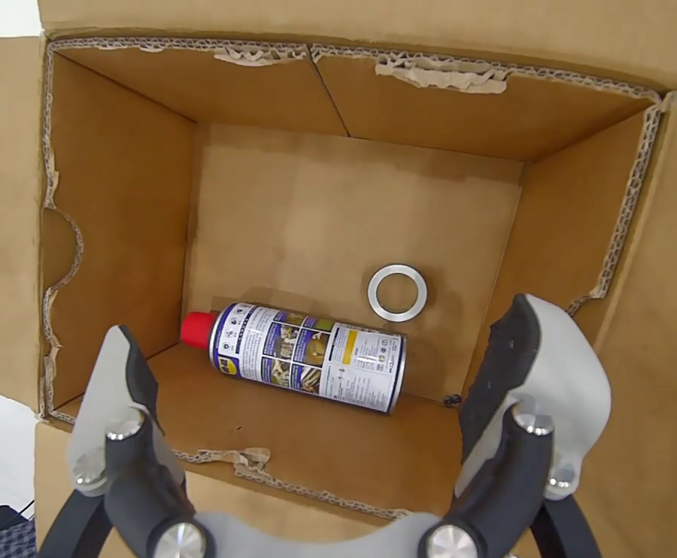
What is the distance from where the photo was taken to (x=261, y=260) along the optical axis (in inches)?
13.29

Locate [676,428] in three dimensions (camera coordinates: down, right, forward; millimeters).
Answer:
(59, 135, 131)

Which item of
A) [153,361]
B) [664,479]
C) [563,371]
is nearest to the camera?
[563,371]

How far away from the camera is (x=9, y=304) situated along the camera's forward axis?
0.697 feet

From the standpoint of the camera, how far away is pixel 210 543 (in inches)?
2.05

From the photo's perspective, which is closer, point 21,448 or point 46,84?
point 46,84

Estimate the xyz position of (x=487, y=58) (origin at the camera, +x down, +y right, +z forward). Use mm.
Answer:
(-91, 61, 149)

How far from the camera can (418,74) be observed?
0.539ft

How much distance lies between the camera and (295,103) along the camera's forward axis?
0.240 m

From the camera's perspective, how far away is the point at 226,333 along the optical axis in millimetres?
283

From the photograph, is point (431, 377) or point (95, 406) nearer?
point (95, 406)

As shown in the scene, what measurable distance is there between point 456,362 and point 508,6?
0.855 feet

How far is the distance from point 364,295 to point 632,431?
21.7cm

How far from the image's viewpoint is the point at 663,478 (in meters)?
0.133

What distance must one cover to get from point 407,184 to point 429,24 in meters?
0.165

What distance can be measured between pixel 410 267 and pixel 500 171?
0.106 metres

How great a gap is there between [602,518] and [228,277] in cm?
32.0

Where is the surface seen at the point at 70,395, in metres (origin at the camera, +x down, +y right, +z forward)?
(0.080, -0.187, 0.234)

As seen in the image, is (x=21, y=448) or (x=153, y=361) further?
(x=21, y=448)

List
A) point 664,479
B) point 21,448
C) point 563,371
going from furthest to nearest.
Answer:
1. point 21,448
2. point 664,479
3. point 563,371

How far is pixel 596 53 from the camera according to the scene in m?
0.137

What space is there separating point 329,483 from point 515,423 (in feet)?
0.549

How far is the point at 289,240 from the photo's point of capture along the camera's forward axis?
33.1cm
